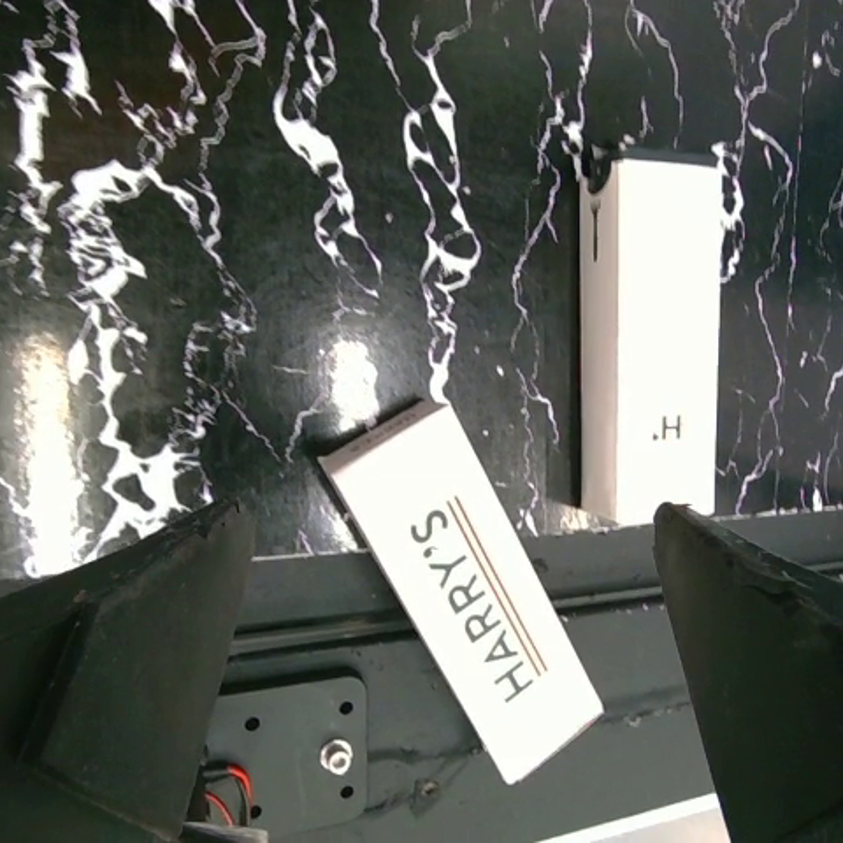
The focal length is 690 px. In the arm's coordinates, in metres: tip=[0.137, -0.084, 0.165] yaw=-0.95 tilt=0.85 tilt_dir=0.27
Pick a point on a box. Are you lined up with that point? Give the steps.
Box: at (411, 482)
Spot straight below the gripper: (324, 441)
Error right in the picture ≈ 0.030 m
Error up in the picture ≈ -0.014 m
Picture right, in the arm's axes = (cos(yaw), sin(yaw)) = (cos(-0.95), sin(-0.95)) = (0.582, -0.813)
Picture up, in the arm's axes = (-sin(yaw), cos(yaw)) = (0.813, 0.582)
Move = error right * picture right + error up * picture up = 0.030 * (0.582, -0.813) + (-0.014) * (0.813, 0.582) = (0.006, -0.033) m
New position = tip + move = (0.137, -0.084) + (0.006, -0.033) = (0.143, -0.117) m
Length of the move = sqrt(0.006^2 + (-0.033)^2) = 0.034 m
Lined up (within 0.02 m)? 0.034 >= 0.02, so no
